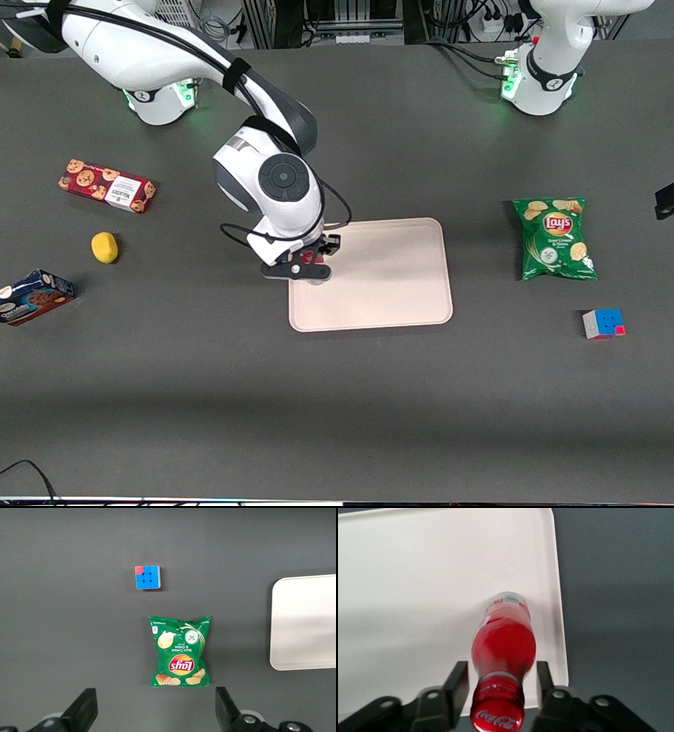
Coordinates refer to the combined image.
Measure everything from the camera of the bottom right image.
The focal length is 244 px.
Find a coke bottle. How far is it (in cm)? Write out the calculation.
Position in the image: (504, 644)
Endpoints: (472, 659), (529, 670)
Span in the image = √((529 - 472)² + (670 - 659)²) = 58 px
Actual span ≈ 3.9 cm
Depth = focal length × actual span / span in the image = 244 × 3.9 / 58 = 16.4 cm
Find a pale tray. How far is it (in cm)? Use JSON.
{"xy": [404, 565], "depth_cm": 28.6}
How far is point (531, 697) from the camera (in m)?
0.318
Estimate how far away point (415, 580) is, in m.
0.290
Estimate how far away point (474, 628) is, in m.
0.303
